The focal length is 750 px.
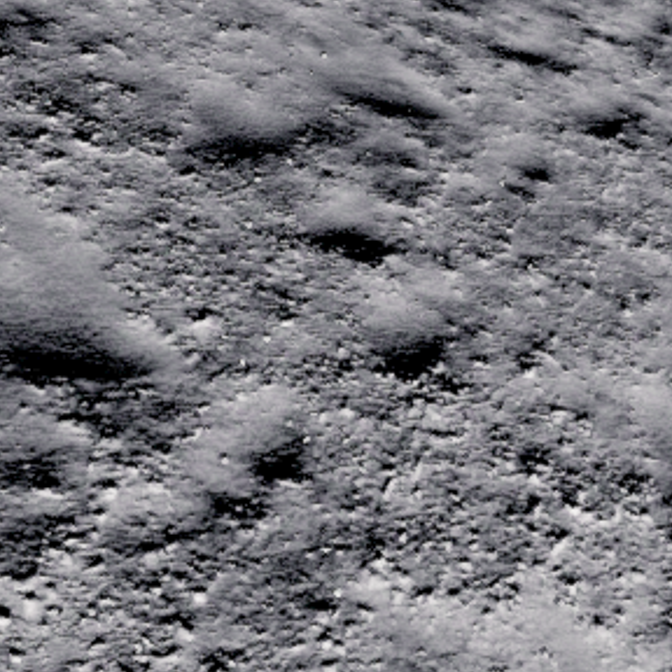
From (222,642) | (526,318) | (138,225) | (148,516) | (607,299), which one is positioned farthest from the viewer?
(607,299)

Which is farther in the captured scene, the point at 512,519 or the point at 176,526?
the point at 512,519

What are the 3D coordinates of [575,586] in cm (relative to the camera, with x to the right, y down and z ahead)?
(138, 149, 442)

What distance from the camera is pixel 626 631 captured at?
4.38 m

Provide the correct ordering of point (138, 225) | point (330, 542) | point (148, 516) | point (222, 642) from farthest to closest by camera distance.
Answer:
point (138, 225)
point (330, 542)
point (148, 516)
point (222, 642)

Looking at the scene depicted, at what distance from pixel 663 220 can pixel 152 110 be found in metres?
4.61

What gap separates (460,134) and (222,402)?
3.87 meters

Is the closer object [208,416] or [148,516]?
[148,516]

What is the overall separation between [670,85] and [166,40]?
224 inches

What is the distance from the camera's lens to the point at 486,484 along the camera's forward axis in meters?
4.66

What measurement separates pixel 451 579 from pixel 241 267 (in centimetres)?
242

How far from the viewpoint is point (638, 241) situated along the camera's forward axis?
274 inches

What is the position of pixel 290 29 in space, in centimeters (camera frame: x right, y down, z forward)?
(-47, -274, 720)

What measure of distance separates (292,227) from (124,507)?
257 centimetres

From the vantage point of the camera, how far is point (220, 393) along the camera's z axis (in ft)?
14.3

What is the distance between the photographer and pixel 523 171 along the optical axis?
7030mm

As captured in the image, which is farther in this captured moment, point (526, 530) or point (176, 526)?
point (526, 530)

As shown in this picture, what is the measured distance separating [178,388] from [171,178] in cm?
182

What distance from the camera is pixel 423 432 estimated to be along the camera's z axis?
4.74 meters

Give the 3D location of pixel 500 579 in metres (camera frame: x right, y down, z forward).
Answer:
(0.92, 1.41, 4.26)

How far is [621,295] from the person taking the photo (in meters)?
6.38

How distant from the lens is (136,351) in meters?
4.34

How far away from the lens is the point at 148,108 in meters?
5.79
